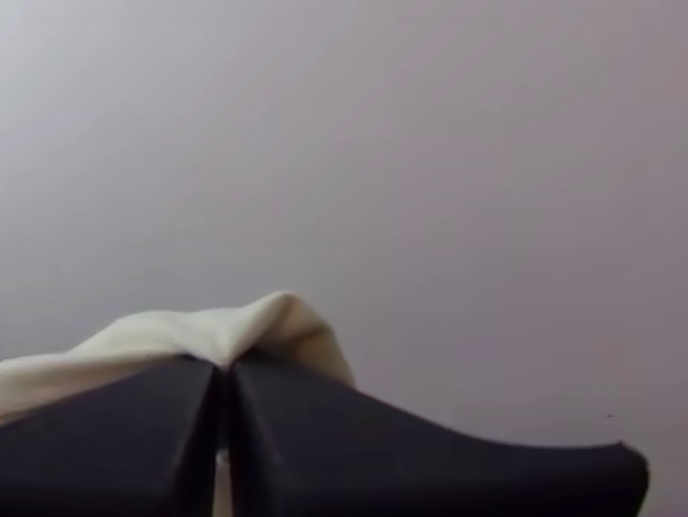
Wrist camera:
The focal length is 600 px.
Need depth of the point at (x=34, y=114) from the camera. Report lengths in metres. 0.692 metres.
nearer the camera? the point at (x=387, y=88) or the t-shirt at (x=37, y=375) The t-shirt at (x=37, y=375).
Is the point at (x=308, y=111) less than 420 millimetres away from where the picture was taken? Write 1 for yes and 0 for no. 0
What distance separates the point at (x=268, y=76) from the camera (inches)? 25.1 inches.
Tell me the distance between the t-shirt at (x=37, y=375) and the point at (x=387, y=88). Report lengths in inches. 21.7 inches.
